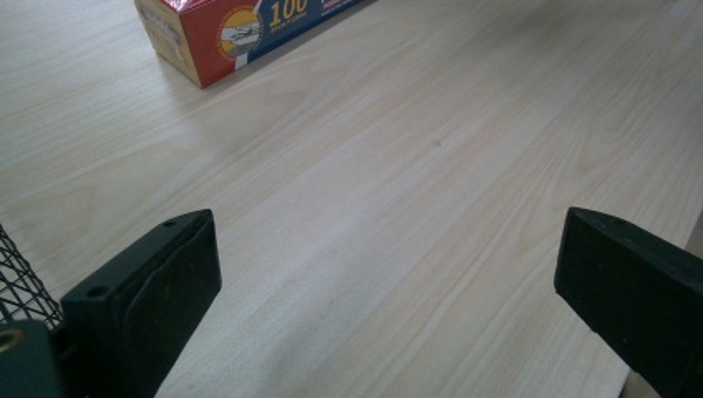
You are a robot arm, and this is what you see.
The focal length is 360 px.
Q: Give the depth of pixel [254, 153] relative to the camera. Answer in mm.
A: 211 mm.
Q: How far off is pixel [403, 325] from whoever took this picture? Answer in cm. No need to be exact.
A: 17 cm.
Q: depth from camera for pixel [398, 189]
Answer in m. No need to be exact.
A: 0.21 m.
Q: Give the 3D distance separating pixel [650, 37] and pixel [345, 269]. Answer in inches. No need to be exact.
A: 14 in.
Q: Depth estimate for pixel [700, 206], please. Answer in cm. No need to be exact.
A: 23 cm.
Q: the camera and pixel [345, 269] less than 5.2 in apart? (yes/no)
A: No.
